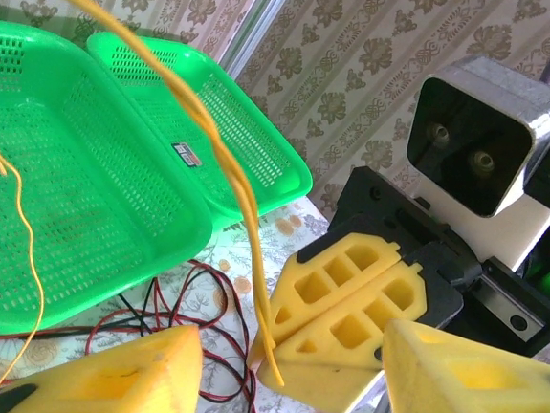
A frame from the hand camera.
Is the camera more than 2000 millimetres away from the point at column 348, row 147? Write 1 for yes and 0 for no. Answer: 0
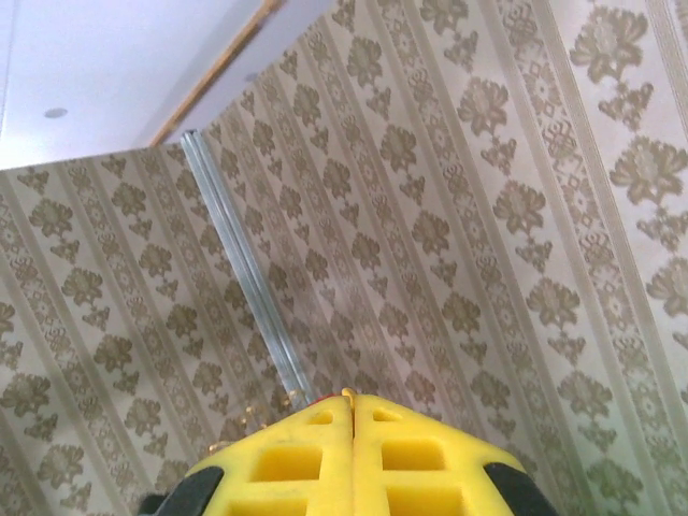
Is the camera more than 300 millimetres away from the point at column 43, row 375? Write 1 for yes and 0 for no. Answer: 1
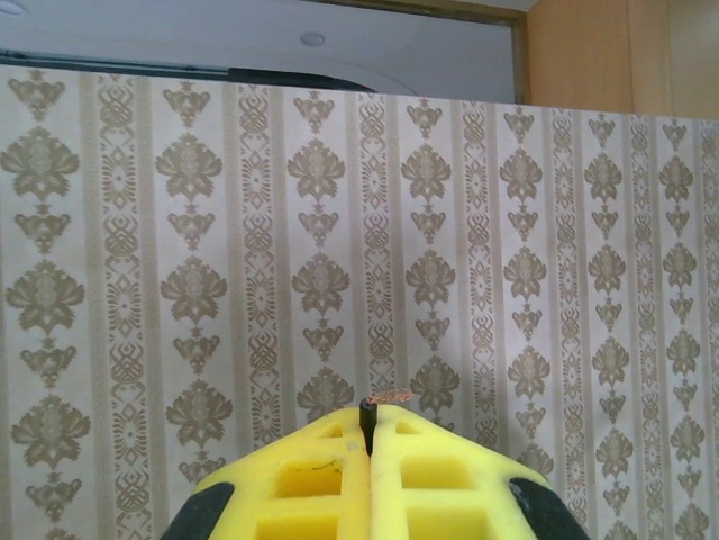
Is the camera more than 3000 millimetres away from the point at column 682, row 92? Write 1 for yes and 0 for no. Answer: 0
